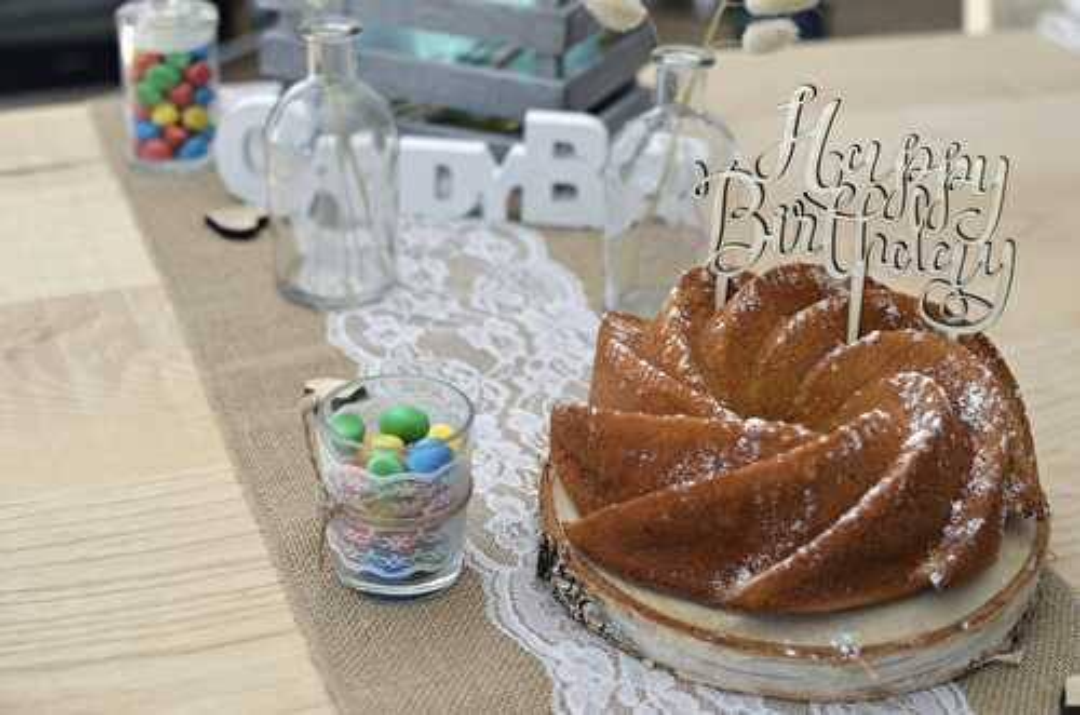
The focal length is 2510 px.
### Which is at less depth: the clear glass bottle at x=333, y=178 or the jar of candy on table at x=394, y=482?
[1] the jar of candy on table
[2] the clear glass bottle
1

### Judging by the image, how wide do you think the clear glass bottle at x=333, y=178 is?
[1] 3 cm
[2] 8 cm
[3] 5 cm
2

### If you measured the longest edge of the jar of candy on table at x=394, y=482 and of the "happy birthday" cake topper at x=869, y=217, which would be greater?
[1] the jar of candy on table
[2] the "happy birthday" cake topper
2

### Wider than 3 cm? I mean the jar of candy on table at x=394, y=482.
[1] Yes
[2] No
1

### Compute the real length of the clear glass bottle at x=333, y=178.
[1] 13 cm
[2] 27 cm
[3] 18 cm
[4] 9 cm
3

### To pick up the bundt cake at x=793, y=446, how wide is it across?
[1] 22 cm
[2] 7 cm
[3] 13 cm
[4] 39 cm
1

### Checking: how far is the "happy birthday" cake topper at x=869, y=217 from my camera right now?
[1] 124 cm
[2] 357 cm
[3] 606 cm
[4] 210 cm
1

